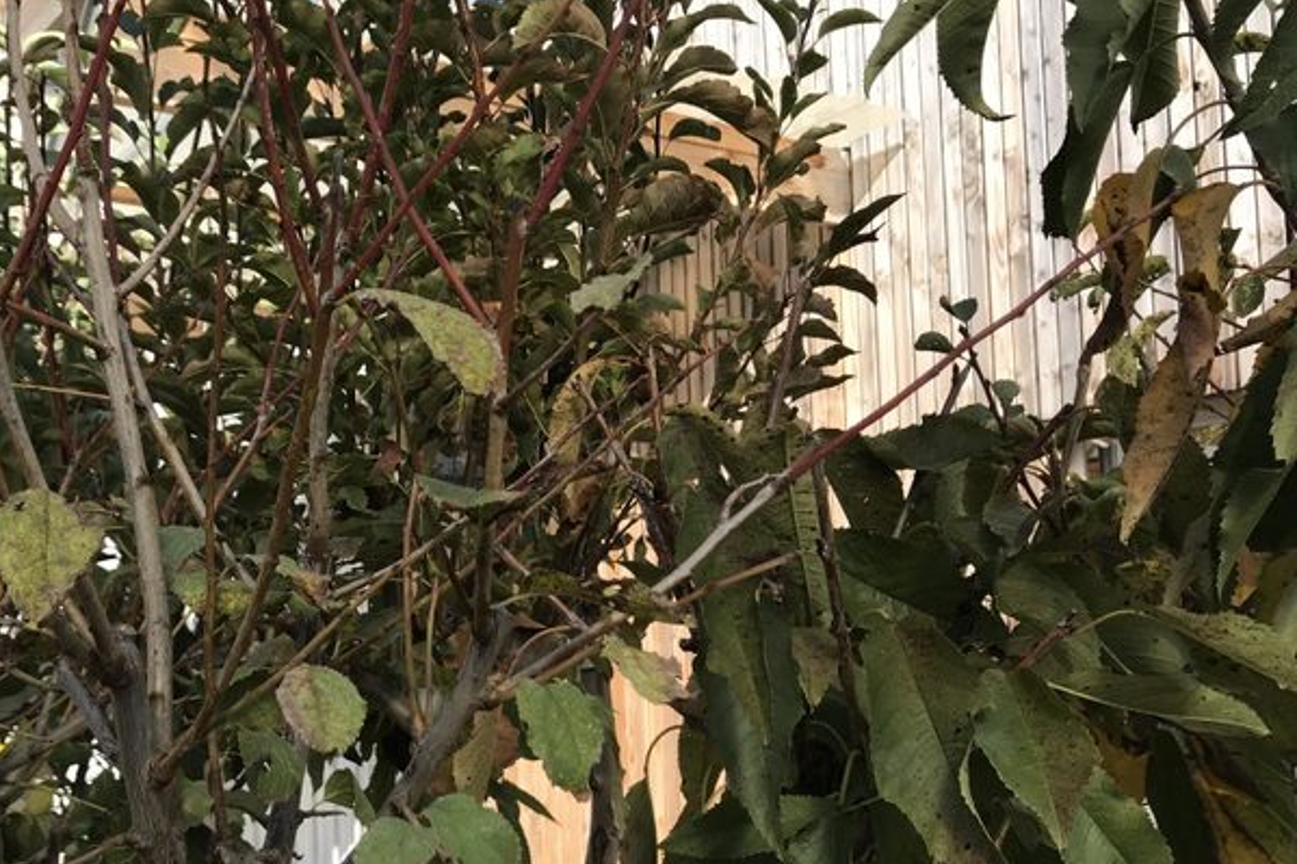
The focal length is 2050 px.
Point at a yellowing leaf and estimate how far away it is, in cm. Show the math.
Position in the image: (449, 338)
Endpoints: (360, 291), (501, 377)
Apparent span = √((501 − 360)² + (377 − 291)²) = 165 px
True span ≈ 7.4 cm
Distance = focal length × true span ÷ apparent span = 2050 × 7.4 ÷ 165 = 91.9 cm
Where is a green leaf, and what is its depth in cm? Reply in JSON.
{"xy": [925, 739], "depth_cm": 99.3}
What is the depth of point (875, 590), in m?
1.099
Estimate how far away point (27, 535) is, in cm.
93.3
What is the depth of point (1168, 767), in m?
1.110
